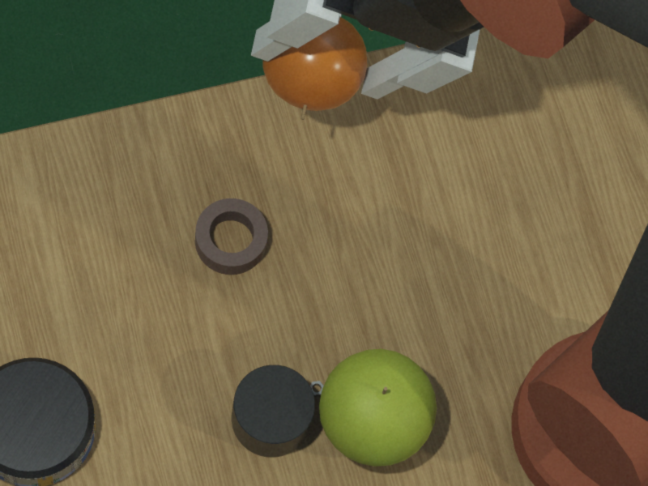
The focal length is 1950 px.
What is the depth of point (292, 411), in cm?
133.7
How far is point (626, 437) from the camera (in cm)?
122.4
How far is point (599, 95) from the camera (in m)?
1.484
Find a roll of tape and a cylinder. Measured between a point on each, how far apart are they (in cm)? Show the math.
Roll of tape: pixel (235, 214), depth ≈ 141.1 cm
Cylinder: pixel (272, 411), depth ≈ 133.6 cm
Gap across the image ≈ 13.9 cm
Depth gap = 141.1 − 133.6 = 7.5 cm
Distance = √(gap across the image² + depth gap²) = √(13.9² + 7.5²) = 15.8 cm
